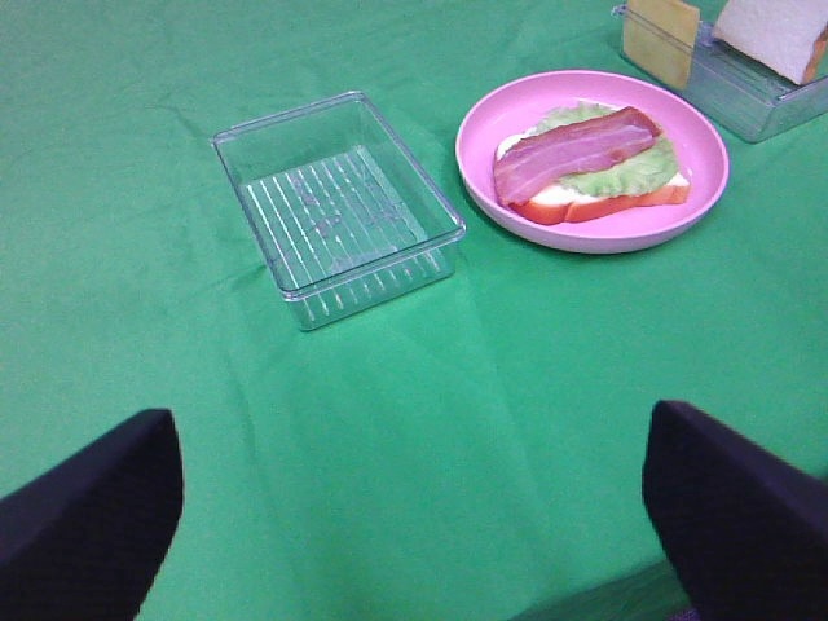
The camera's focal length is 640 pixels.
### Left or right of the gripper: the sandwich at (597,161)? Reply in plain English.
To bring the tool in line with the sandwich at (597,161), nudge it right.

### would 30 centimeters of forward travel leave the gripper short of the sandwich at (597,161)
yes

